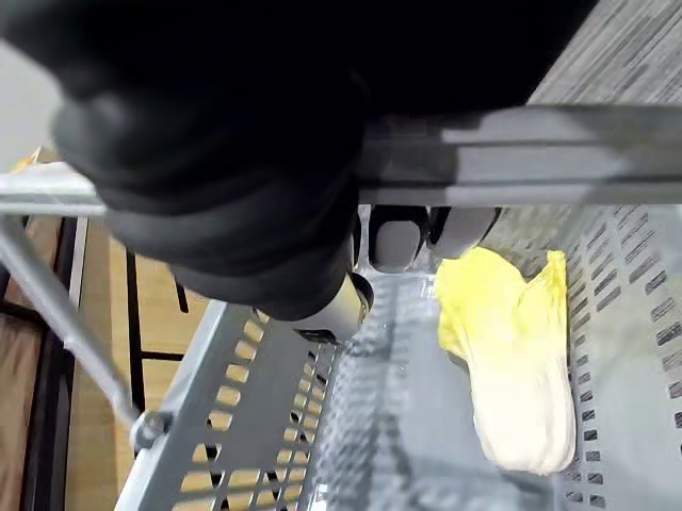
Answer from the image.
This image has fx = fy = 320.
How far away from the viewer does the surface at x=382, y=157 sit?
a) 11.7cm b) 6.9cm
b) 6.9cm
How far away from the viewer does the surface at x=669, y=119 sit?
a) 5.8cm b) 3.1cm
a) 5.8cm
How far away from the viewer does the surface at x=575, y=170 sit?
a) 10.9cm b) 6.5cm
b) 6.5cm
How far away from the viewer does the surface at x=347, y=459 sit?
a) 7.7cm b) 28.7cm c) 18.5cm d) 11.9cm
b) 28.7cm
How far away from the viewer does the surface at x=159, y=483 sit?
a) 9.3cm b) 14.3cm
b) 14.3cm
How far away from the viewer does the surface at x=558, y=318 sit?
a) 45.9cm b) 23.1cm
b) 23.1cm
